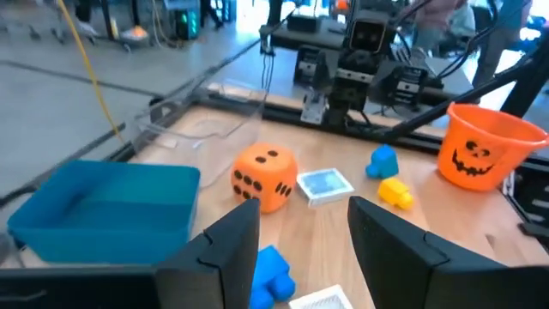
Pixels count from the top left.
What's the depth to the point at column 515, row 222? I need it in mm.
489 millimetres
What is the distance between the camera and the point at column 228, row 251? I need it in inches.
2.5 inches
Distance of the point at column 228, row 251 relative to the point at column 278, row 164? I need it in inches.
13.6 inches
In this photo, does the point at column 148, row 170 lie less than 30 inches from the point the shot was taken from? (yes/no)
yes
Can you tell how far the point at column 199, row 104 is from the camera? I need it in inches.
28.2 inches
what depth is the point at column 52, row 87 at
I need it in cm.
264.2 centimetres
